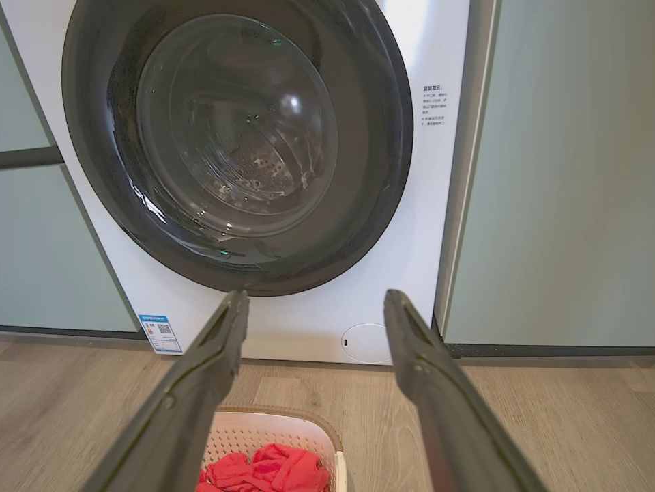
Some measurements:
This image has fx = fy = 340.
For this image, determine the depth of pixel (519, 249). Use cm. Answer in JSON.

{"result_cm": 55.7}

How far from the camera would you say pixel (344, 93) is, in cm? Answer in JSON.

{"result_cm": 41.9}

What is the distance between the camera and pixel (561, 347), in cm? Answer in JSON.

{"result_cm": 65.8}

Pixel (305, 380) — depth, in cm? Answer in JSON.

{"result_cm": 70.9}

